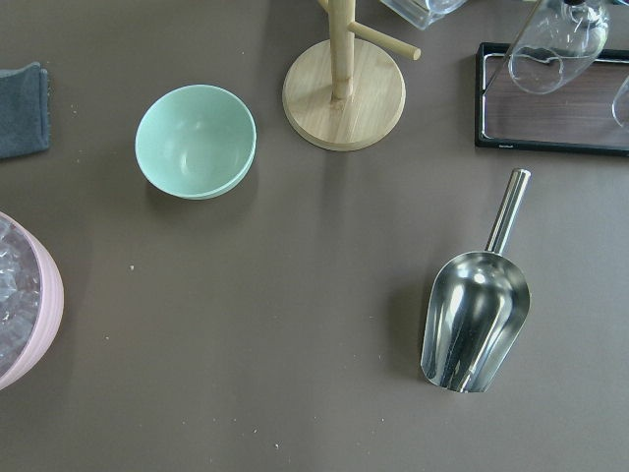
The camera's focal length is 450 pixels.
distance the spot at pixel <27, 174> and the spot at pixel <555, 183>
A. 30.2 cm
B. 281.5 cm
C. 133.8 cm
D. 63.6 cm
D

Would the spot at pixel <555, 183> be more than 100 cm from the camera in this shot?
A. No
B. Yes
A

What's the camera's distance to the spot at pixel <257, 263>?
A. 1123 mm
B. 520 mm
B

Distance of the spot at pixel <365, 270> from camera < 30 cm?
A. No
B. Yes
A

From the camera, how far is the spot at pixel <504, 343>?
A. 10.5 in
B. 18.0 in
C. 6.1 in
B

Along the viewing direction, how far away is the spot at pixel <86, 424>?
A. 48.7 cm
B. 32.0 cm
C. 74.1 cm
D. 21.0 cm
A

